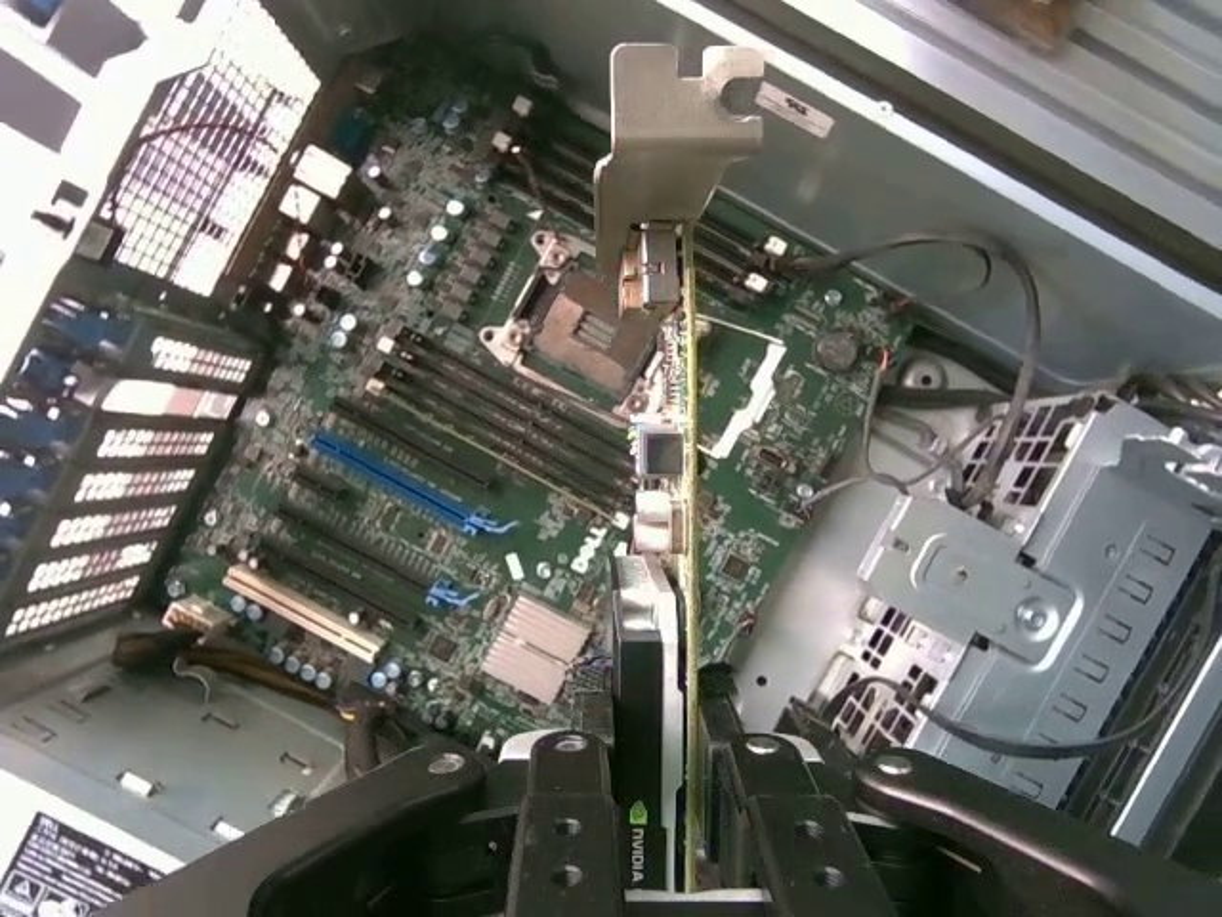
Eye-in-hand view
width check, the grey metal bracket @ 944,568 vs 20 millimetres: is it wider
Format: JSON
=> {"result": true}
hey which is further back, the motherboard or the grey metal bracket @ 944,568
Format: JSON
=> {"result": "motherboard"}
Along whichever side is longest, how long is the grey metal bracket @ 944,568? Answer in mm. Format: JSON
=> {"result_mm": 89}
